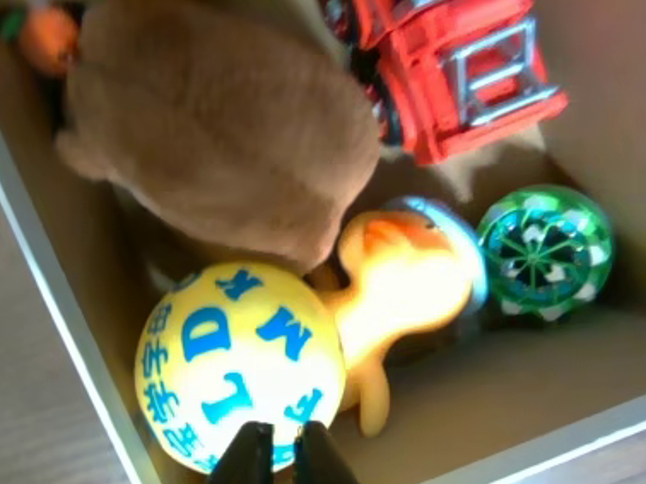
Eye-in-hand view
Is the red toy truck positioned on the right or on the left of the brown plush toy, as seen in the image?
right
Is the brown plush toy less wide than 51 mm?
no
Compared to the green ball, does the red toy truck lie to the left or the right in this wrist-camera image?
left
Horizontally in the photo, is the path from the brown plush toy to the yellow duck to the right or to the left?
right
